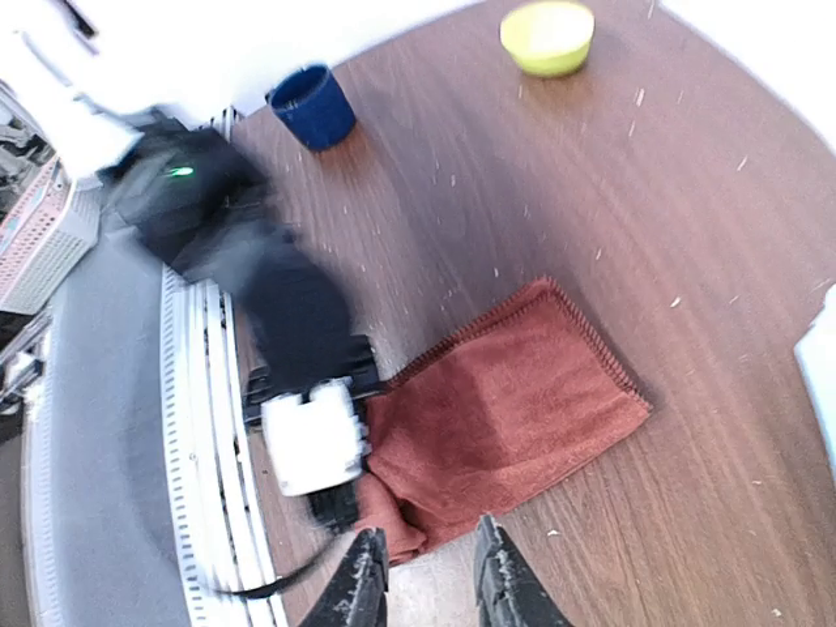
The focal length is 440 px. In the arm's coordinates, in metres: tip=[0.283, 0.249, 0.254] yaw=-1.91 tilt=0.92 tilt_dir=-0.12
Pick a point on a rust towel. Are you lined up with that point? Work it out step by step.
Rust towel: pixel (520, 397)
Spot straight below the gripper: (522, 526)
Error right in the picture ≈ 0.006 m
Error up in the picture ≈ 0.098 m
Picture right, in the arm's axes = (cos(yaw), sin(yaw)) = (cos(-1.91), sin(-1.91)) = (-0.333, -0.943)
Picture up, in the arm's axes = (-sin(yaw), cos(yaw)) = (0.943, -0.333)
Move = error right · picture right + error up · picture up = 0.006 · (-0.333, -0.943) + 0.098 · (0.943, -0.333) = (0.090, -0.038) m
Goal = tip + move = (0.283, 0.249) + (0.090, -0.038) = (0.373, 0.211) m
Length of the move = √(0.090² + (-0.038)²) = 0.098 m
Lined up (within 0.02 m)? 0.098 ≥ 0.02, so no
